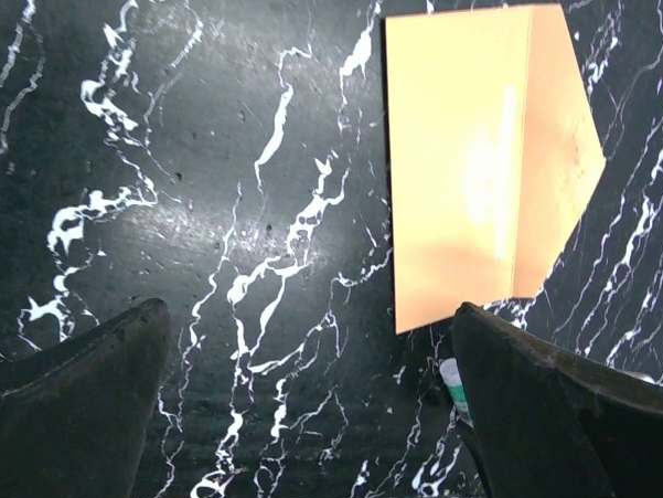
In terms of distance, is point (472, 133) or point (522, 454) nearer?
point (522, 454)

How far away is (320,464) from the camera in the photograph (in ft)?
1.286

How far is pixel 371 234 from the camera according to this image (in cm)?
33.1

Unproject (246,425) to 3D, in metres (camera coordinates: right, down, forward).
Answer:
(-0.063, 0.130, 0.349)

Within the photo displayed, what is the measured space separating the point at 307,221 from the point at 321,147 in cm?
4.8

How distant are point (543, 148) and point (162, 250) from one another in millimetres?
273

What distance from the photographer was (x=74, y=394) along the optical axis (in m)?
0.089

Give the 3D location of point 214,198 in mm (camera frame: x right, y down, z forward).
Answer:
(-69, -30, 281)

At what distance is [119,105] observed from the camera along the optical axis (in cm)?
24.5

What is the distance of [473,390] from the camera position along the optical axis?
0.428 feet

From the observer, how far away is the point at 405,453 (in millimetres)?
427

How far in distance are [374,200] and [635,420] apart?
264 millimetres

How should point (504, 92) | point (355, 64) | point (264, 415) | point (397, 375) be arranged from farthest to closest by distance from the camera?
point (397, 375) → point (264, 415) → point (504, 92) → point (355, 64)

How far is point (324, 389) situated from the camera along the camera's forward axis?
36.5 centimetres

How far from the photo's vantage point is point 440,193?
0.336m

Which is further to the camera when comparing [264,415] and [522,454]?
[264,415]

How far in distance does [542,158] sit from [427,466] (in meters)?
0.292

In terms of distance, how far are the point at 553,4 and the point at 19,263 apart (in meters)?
0.366

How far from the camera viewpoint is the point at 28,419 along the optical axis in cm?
7.5

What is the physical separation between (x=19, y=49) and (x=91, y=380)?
201mm

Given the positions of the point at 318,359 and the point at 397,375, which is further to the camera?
the point at 397,375

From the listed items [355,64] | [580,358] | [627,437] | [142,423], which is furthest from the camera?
[355,64]

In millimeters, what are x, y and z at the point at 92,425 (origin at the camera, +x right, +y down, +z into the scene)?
(-50, 37, 96)
